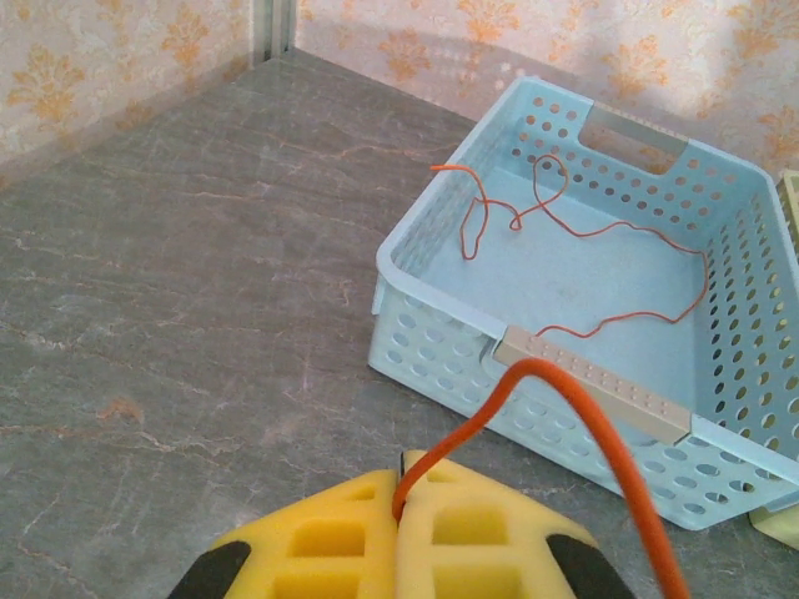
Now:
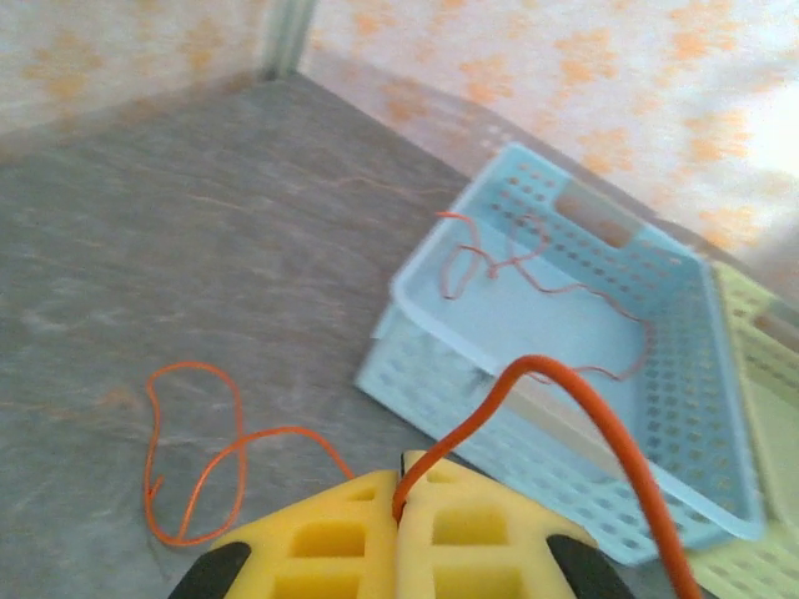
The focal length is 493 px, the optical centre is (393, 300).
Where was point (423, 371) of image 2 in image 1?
[430, 343]
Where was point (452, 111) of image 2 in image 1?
[458, 56]
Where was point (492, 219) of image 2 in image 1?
[514, 165]
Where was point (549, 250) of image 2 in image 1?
[581, 189]
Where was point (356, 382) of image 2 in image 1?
[368, 362]
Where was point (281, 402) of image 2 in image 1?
[290, 393]
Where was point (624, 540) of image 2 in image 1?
[686, 505]
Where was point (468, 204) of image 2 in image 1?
[474, 152]
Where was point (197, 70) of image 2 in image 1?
[187, 64]
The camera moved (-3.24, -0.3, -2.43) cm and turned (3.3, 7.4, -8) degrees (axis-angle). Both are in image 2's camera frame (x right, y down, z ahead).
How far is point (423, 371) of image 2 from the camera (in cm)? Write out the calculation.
In image 1: (430, 343)
Lens distortion: small
Without the rotation = (430, 343) rotated by (-3.3, -7.4, 8) degrees = (358, 372)
Parallax in x = 358 - 423 = -65 px
Pixels from centre = 358 - 393 = -35 px
Depth = (focal length * move right - pixels from centre * move ahead) / parallax = (493 * (-3.24) - (-35) * (-2.43)) / (-65) = (-1597.32 - 85.05) / (-65) = -1682.37 / (-65) = 25.9 cm
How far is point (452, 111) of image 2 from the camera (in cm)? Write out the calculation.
In image 1: (458, 56)
Lens distortion: small
Without the rotation = (458, 56) rotated by (-3.3, -7.4, 8) degrees = (423, 100)
Parallax in x = 423 - 452 = -29 px
Pixels from centre = 423 - 393 = 30 px
Depth = (focal length * move right - pixels from centre * move ahead) / parallax = (493 * (-3.24) - 30 * (-2.43)) / (-29) = (-1597.32 - (-72.9)) / (-29) = -1524.42 / (-29) = 52.6 cm
